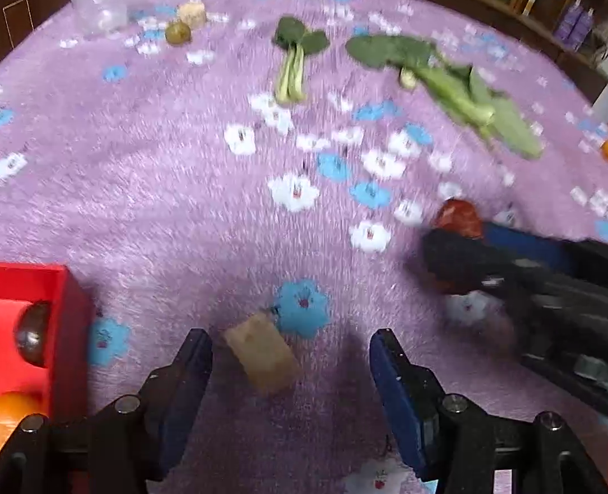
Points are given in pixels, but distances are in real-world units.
Q1. how far apart the point at (499,185) and the point at (349,440)
A1. 0.200 meters

Q2. Depth reading at the point at (133,36)?
A2. 0.258 meters

Q3. Quick one: depth of the point at (193,232)?
A3. 0.157 meters

Q4. Judging by depth only, is the point at (349,440) nearer to the viewer than the point at (499,185)?
A4. yes

Q5. Of the point at (256,394) and the point at (203,90), which has the smaller depth?
A5. the point at (256,394)

Q6. Looking at this photo, what's the depth of the point at (402,133)?
A6. 0.227 meters

Q7. dist the point at (402,133) to the point at (256,394)?
A7. 0.192 meters

